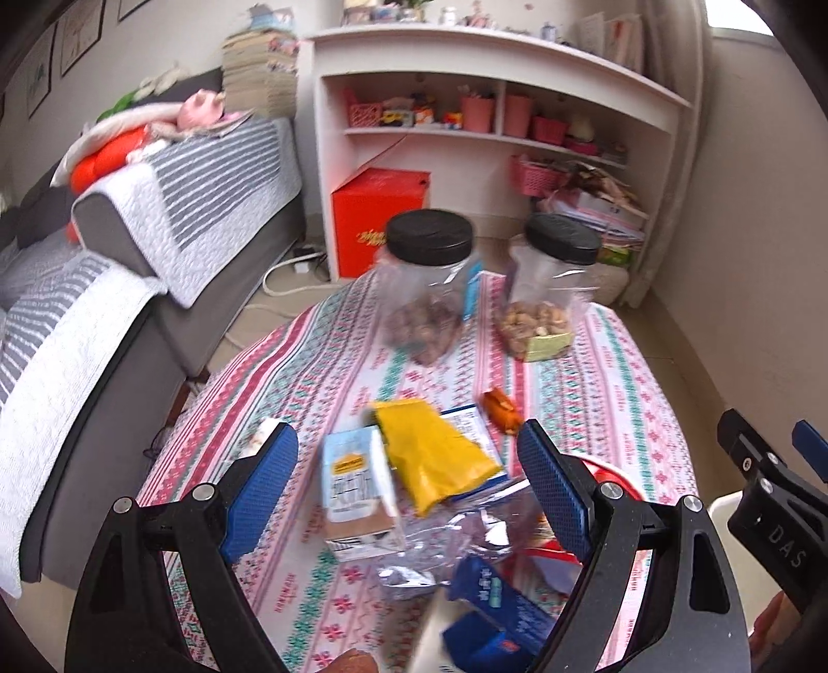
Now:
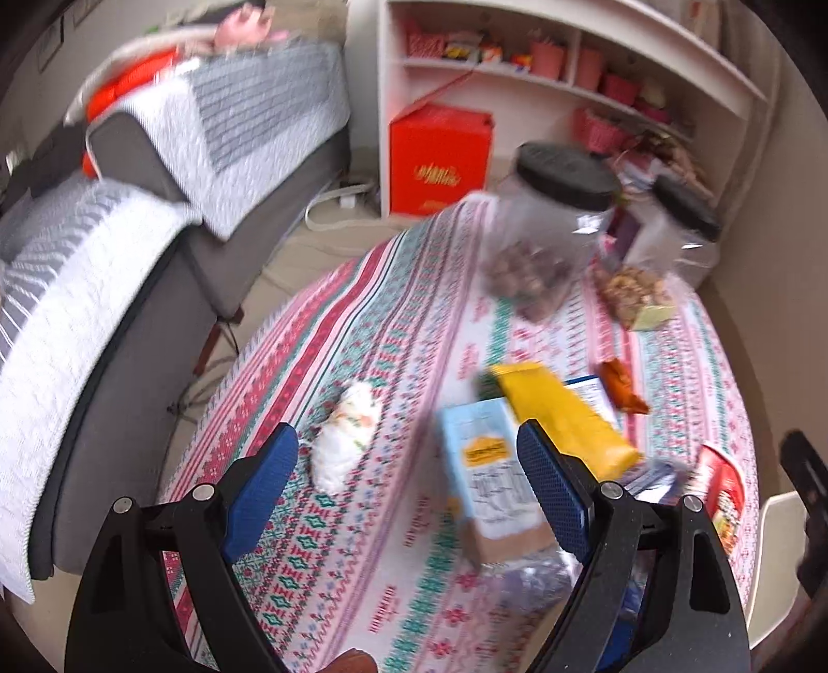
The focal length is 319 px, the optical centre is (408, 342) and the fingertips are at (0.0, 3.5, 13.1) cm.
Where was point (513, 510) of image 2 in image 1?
[355, 504]
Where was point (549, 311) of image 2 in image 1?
[436, 354]
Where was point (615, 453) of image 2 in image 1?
[479, 467]
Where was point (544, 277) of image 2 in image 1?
[436, 325]
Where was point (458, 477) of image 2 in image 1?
[325, 482]
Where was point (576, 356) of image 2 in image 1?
[463, 390]
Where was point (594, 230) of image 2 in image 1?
[449, 280]
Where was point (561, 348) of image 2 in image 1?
[448, 384]
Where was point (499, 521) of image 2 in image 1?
[343, 511]
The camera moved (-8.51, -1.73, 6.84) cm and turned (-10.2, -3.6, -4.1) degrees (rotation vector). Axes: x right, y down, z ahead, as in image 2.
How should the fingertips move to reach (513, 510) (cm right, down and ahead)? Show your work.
Same point in image 1: (355, 504)
Lens distortion: too large to triangulate
Depth ≈ 14.6 cm
Right of the camera ≈ 5.6 cm
Down from the camera ≈ 8.9 cm
From the fingertips = (right, down, depth) − fingertips = (5.6, 8.9, 14.6) − (0.0, 3.5, 13.1) = (5.6, 5.4, 1.5) cm
Would the fingertips close on that exact spot? no
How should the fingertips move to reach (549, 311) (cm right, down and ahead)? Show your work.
Same point in image 1: (436, 354)
Lens distortion: too large to triangulate
Depth ≈ 30.8 cm
Right of the camera ≈ 14.8 cm
Down from the camera ≈ -3.2 cm
From the fingertips = (right, down, depth) − fingertips = (14.8, -3.2, 30.8) − (0.0, 3.5, 13.1) = (14.8, -6.7, 17.7) cm
Would the fingertips close on that exact spot? no
